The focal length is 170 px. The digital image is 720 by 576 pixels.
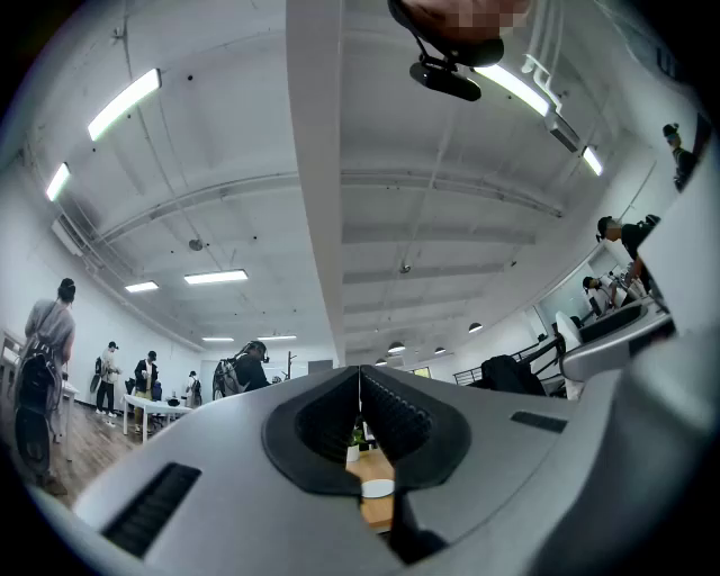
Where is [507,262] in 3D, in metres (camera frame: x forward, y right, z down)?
(4.770, 5.060, -0.807)

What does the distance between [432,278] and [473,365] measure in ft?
18.73

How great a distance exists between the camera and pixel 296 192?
2.33 m

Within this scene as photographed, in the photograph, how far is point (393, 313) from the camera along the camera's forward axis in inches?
239.22

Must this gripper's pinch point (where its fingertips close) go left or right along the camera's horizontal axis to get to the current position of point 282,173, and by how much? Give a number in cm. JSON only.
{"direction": "left", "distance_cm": 99.9}

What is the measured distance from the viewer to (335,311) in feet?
7.35

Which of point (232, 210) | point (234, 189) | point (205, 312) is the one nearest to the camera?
point (234, 189)

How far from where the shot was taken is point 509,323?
5559mm

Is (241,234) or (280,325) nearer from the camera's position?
(241,234)

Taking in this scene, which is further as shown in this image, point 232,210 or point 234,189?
point 232,210

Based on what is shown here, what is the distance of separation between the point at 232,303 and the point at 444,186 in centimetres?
611.9

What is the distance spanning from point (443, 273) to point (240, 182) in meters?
4.96

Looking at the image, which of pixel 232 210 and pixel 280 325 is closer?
pixel 232 210

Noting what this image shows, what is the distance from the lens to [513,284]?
16.190 feet

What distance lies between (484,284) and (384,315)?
3.98 metres

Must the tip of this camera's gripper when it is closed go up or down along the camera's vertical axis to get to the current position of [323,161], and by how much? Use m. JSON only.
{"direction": "up", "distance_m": 0.720}

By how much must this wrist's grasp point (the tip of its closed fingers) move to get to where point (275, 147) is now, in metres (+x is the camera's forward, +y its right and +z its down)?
(1.446, -1.022, -1.689)

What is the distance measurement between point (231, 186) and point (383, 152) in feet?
6.74

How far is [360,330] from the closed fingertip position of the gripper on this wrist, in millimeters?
6951

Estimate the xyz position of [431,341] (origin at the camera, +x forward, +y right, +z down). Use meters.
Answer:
(8.500, 3.773, 2.973)

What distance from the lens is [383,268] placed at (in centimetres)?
418.7

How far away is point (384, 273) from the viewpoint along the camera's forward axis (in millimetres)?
4407

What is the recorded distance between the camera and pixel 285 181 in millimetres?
1949

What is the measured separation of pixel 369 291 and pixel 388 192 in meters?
2.96

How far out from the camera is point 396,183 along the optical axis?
2.17m

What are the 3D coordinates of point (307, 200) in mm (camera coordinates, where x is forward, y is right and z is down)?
(946, -323, -519)

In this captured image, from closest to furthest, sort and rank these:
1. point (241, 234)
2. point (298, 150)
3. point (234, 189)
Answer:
point (298, 150) → point (234, 189) → point (241, 234)
